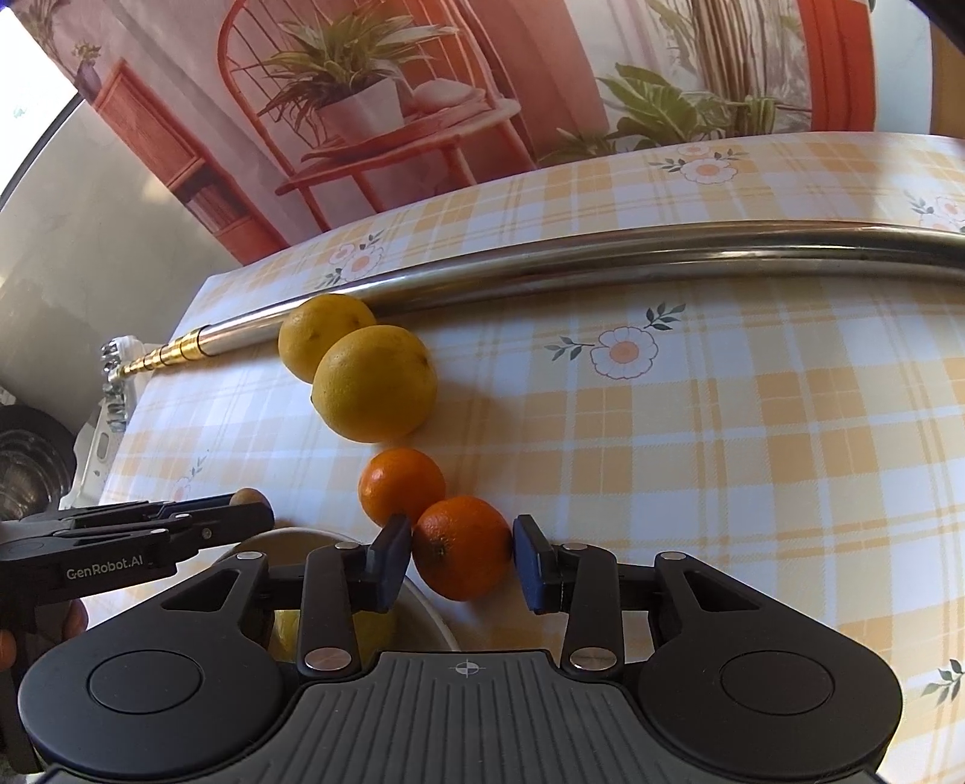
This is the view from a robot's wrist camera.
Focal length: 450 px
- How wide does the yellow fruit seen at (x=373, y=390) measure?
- About 58 millimeters
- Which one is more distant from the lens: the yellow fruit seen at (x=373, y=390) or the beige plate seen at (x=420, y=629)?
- The yellow fruit
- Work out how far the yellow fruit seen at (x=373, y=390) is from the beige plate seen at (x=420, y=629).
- About 100 millimeters
